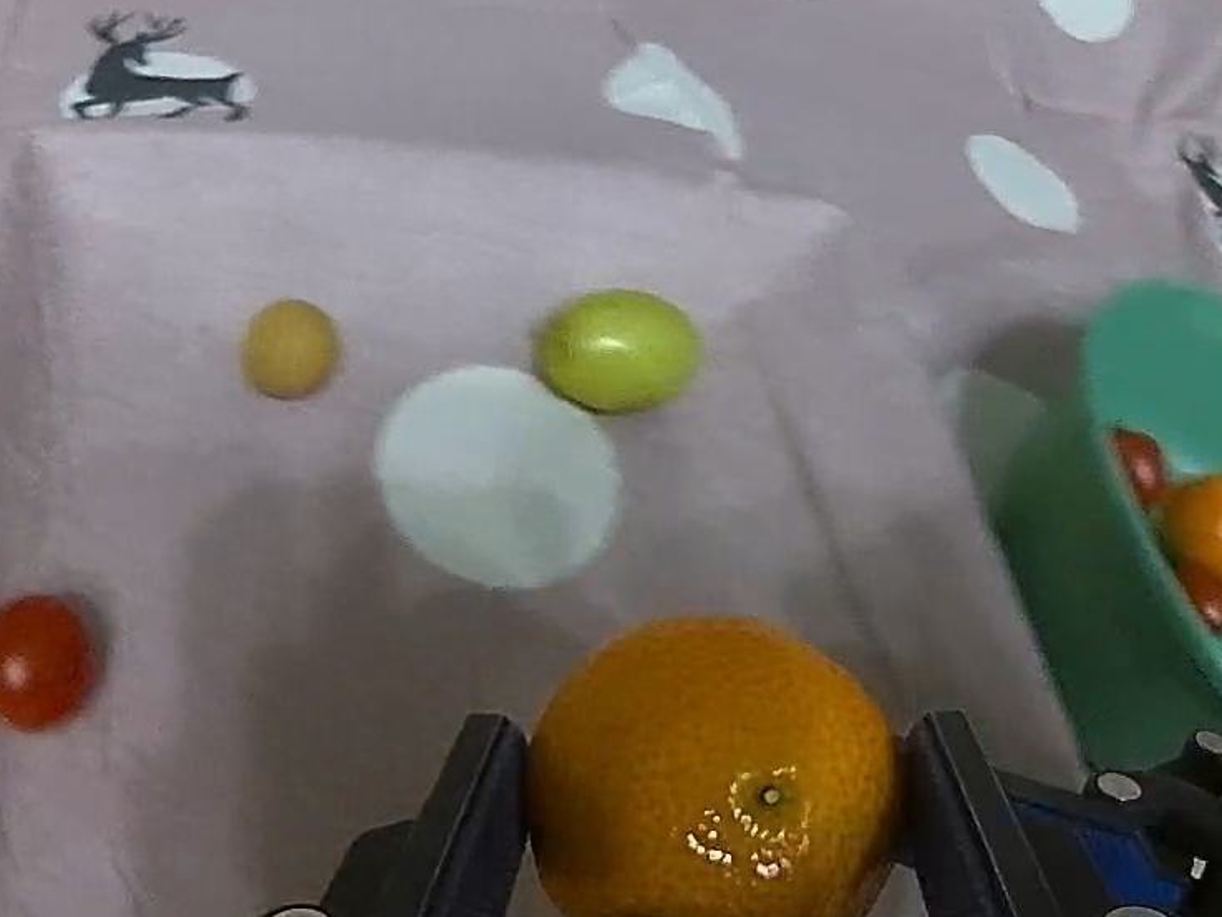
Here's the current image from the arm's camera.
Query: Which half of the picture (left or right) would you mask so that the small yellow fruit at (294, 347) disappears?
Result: left
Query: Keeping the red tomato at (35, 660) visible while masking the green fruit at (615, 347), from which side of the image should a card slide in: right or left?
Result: right
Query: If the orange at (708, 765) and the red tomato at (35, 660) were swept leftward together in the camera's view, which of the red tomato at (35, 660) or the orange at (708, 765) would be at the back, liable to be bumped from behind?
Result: the orange
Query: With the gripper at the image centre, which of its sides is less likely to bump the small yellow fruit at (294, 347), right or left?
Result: right
